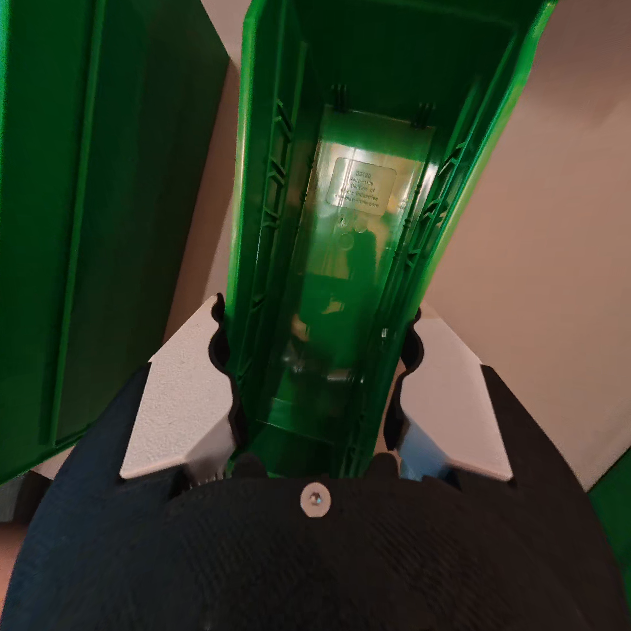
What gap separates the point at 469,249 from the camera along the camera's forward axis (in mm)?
193

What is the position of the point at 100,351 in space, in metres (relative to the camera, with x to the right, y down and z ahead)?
(-0.139, 0.023, 0.171)

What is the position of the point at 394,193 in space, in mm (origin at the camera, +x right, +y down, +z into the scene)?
(52, -80, 174)

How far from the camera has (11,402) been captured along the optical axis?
0.129 metres

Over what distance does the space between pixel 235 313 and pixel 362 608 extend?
110 millimetres

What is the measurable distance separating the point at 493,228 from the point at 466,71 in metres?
0.100

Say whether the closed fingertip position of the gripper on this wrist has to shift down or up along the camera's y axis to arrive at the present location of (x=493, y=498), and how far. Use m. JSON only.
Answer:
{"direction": "down", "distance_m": 0.052}

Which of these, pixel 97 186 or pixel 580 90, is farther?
pixel 580 90

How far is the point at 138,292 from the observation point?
18.6 cm

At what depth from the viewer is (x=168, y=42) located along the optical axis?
0.135 metres

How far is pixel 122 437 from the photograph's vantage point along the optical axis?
64 millimetres

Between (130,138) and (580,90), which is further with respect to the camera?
(580,90)

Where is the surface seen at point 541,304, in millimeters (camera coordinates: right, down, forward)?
(165, -8, 194)

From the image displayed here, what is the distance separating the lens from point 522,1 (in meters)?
0.092

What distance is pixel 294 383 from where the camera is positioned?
212mm

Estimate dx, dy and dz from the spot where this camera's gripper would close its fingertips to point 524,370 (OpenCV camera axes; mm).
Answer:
(163, 58, 55)

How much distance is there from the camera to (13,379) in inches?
4.96

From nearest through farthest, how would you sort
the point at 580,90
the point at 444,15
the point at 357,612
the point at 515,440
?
1. the point at 357,612
2. the point at 515,440
3. the point at 444,15
4. the point at 580,90

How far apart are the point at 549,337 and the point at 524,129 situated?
145mm

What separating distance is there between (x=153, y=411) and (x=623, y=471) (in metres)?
0.326

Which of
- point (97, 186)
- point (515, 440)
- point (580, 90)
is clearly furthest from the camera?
point (580, 90)

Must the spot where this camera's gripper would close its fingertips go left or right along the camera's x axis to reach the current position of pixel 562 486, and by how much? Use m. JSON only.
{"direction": "right", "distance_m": 0.052}

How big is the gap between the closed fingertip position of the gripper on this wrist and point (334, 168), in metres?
0.088

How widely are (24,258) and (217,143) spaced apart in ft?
0.486

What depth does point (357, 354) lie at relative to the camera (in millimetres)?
199

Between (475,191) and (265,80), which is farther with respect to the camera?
(475,191)

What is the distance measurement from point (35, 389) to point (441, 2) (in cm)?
25.3
